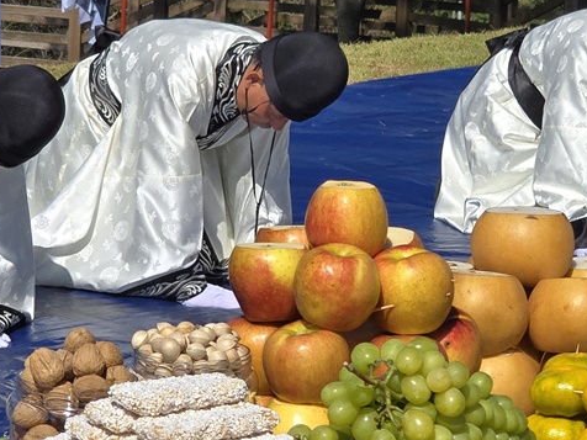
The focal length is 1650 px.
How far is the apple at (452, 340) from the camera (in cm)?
295.5
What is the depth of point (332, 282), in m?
2.869
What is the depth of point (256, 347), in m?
3.027
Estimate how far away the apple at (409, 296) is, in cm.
291.6
